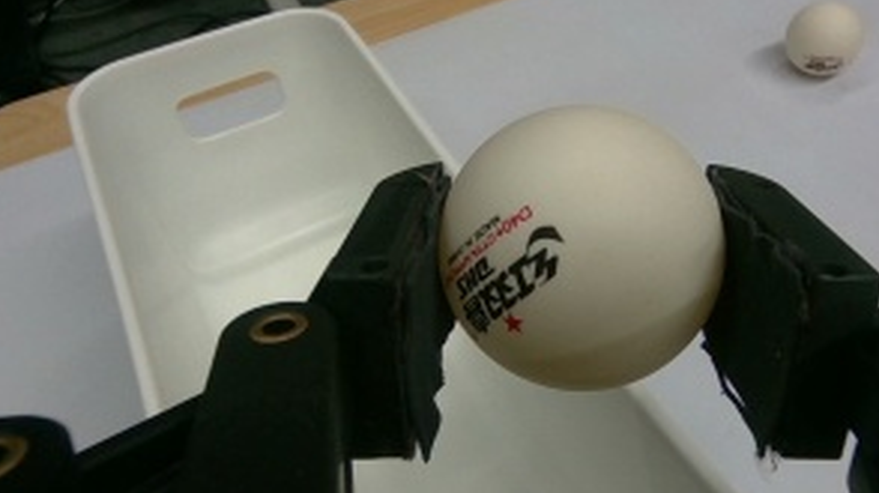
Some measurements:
Tell me the width of the white ball located at (823, 28) in the real world. -> ~3.9 cm.
What's the camera depth reading for the white ball located at (823, 28)? -> ~34.6 cm.
